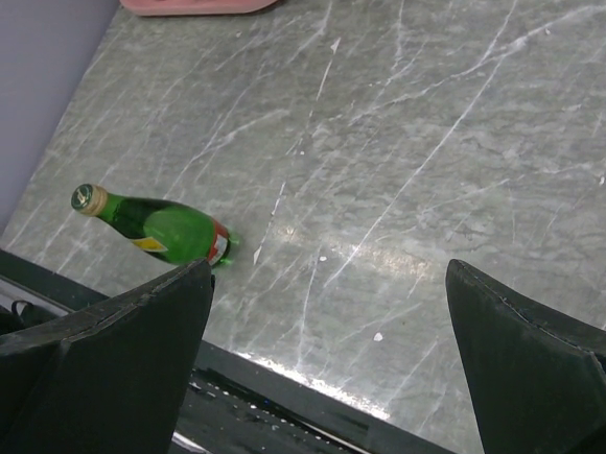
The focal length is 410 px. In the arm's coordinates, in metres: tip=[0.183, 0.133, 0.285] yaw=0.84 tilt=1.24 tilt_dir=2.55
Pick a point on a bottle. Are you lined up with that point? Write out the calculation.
Bottle: pixel (170, 231)
Spot straight below the gripper: (443, 327)
Gap right in the image ≈ -0.257 m
Gap up in the image ≈ 0.095 m
Image right, in the arm's axes = (cos(yaw), sin(yaw)) = (cos(0.84), sin(0.84)) = (0.667, 0.745)
Image up, in the arm's axes = (-sin(yaw), cos(yaw)) = (-0.745, 0.667)
Move = gap right * image right + gap up * image up = -0.257 * (0.667, 0.745) + 0.095 * (-0.745, 0.667) = (-0.242, -0.128) m
Goal = tip + move = (0.183, 0.133) + (-0.242, -0.128) = (-0.059, 0.005) m
Distance to move = sqrt((-0.242)^2 + (-0.128)^2) = 0.274 m
Lined up (within 0.02 m)? 0.274 >= 0.02, so no
